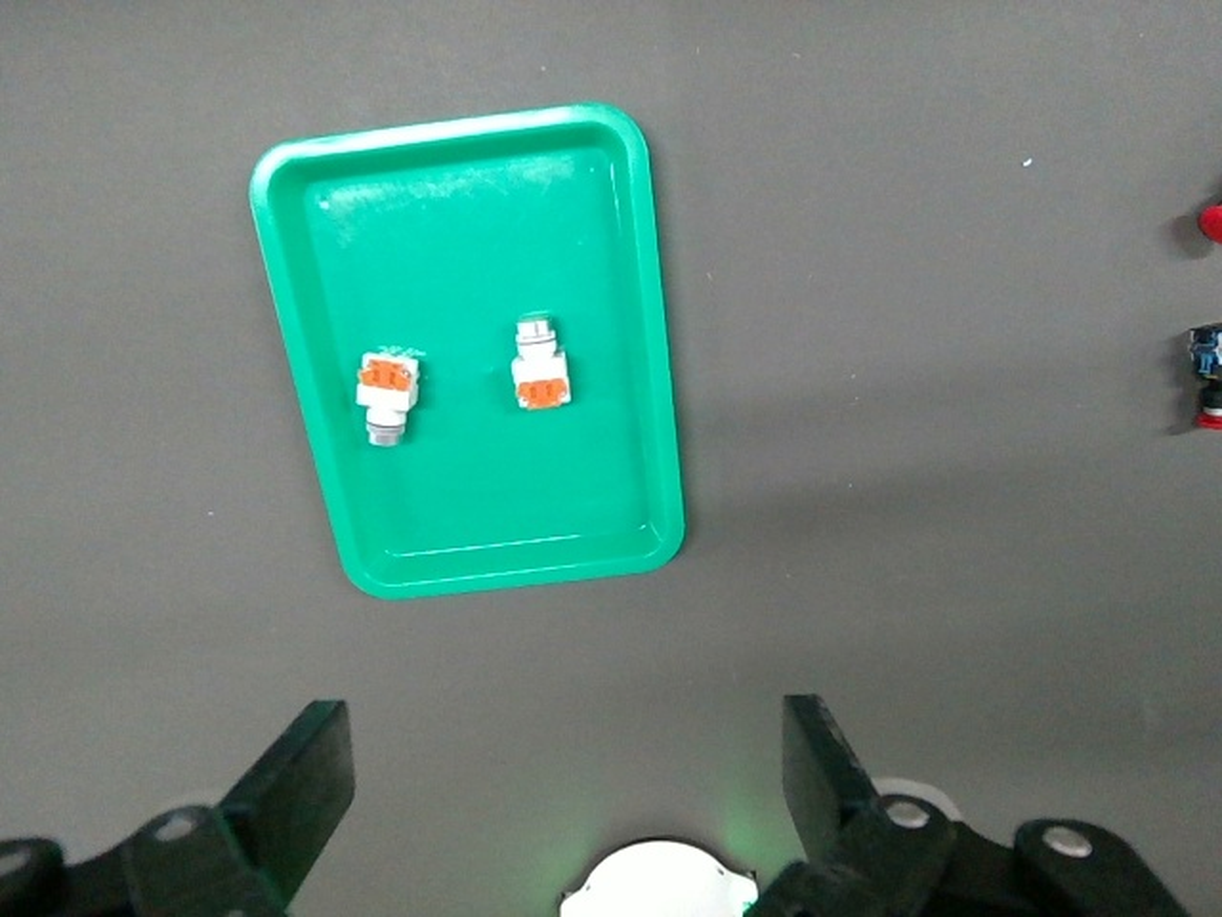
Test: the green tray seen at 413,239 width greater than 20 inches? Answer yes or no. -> no
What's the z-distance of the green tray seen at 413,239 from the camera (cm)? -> approximately 52.2 centimeters
